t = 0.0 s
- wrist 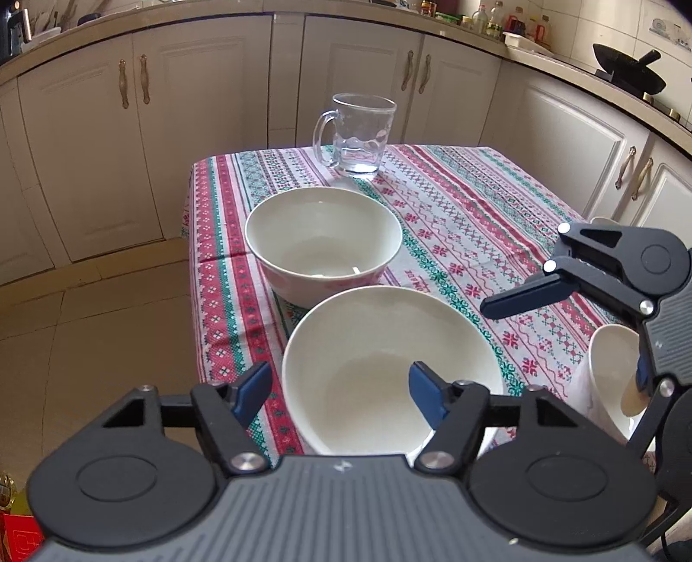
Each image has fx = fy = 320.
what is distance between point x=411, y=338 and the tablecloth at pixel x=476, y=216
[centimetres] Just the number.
24.4
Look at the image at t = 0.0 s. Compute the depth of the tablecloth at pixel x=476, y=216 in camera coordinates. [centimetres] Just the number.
36.0
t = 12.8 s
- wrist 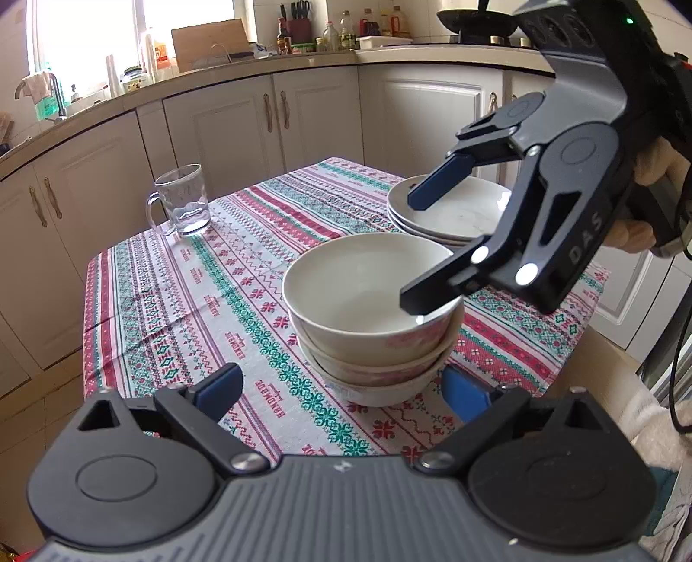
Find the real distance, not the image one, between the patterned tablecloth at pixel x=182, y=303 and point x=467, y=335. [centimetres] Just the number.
29.7
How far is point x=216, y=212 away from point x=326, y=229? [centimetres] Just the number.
22.5
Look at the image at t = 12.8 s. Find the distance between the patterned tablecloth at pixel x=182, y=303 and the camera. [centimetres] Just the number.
33.1
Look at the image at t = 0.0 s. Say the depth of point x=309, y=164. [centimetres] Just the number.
40.2
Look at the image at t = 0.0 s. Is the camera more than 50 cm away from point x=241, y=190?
no
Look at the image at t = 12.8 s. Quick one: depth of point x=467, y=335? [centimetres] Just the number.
25.9
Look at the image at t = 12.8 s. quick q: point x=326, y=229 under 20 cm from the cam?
no
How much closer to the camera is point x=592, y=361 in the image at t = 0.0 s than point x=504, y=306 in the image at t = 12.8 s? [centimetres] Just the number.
9.8
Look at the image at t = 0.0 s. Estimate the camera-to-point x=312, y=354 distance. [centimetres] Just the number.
16.5
